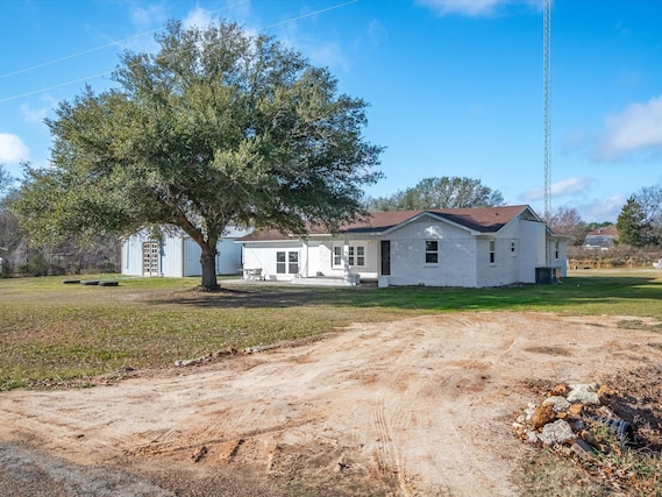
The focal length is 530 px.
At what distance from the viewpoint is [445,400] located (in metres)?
6.08

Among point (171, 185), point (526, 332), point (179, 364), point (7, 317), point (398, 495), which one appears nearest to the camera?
point (398, 495)

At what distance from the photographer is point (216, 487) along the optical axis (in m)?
4.01

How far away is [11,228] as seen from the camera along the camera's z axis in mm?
44360

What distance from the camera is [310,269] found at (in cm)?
2883

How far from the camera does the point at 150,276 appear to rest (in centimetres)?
3656

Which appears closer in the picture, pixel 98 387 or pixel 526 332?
pixel 98 387

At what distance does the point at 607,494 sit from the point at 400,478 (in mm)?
1516

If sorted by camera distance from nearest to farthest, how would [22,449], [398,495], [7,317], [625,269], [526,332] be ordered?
[398,495] → [22,449] → [526,332] → [7,317] → [625,269]

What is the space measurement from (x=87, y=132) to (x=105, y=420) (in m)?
14.6

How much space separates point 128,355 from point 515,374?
6.31m

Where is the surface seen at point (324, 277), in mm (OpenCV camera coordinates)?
(-365, 1528, 27649)

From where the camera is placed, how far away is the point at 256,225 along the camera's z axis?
22533 mm

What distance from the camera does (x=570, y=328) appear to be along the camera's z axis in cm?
1159

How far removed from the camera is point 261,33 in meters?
20.2

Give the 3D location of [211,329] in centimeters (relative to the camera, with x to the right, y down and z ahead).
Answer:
(-269, 183, 1187)

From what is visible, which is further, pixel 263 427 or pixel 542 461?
pixel 263 427

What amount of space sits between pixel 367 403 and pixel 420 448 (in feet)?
4.56

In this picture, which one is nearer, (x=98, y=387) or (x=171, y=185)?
(x=98, y=387)

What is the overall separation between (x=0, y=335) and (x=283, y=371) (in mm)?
6994

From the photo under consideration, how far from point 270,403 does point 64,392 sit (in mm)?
2714

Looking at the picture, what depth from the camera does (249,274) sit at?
30.8 metres

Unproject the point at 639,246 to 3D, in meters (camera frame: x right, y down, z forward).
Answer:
(32.43, -0.25, 54.85)
